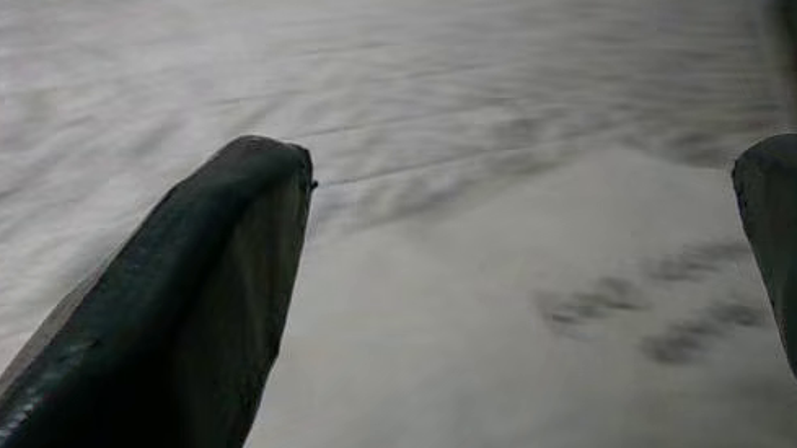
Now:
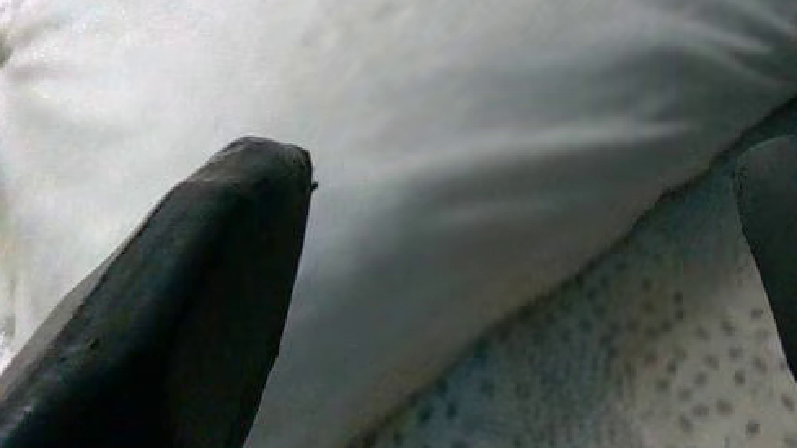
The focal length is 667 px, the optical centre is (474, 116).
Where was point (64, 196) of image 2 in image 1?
out of view
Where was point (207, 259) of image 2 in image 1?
on the gripper
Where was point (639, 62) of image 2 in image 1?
out of view
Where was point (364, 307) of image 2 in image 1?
out of view
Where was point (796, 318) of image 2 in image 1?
on the gripper
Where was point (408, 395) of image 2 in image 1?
out of view
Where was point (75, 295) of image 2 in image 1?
on the gripper
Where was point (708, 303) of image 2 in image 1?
out of view
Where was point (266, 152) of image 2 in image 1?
on the gripper
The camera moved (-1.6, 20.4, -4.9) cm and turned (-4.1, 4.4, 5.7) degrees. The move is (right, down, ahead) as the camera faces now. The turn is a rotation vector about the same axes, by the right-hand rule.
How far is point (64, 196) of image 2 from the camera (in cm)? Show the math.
Same point in image 1: out of view, so can't triangulate
Depth ≈ 26.8 cm
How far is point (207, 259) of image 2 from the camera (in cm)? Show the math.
Same point in image 1: it moves with the camera, so can't triangulate
Depth ≈ 6.7 cm
